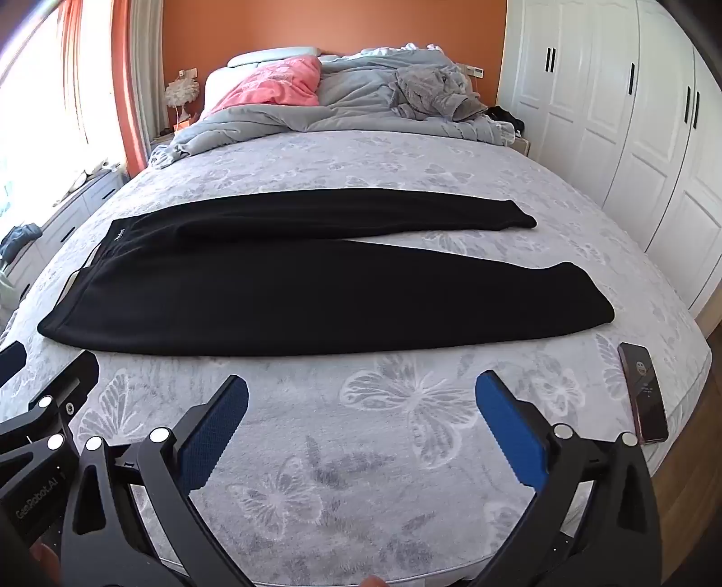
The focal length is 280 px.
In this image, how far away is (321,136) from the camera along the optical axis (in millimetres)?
949

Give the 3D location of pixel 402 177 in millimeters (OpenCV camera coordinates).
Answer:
(104, -279, 625)

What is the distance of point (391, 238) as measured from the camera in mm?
423

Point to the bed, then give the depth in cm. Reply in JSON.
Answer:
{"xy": [361, 474], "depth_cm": 18.4}

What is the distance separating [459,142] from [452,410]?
115.7cm

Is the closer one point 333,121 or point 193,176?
point 193,176

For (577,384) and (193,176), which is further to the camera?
(193,176)

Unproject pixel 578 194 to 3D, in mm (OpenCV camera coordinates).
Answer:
(832, -377, 764)

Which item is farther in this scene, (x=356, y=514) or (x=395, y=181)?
(x=395, y=181)

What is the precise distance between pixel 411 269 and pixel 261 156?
0.677m

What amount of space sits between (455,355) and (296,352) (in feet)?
0.533

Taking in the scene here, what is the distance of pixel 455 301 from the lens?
316 millimetres

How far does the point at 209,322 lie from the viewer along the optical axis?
10.90 inches

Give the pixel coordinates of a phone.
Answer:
(643, 393)

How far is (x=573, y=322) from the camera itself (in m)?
0.298

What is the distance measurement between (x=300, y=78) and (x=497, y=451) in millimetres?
1494

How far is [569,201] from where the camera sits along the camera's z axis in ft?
2.241

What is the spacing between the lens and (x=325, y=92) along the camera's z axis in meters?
1.145

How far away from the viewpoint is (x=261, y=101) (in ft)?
3.221
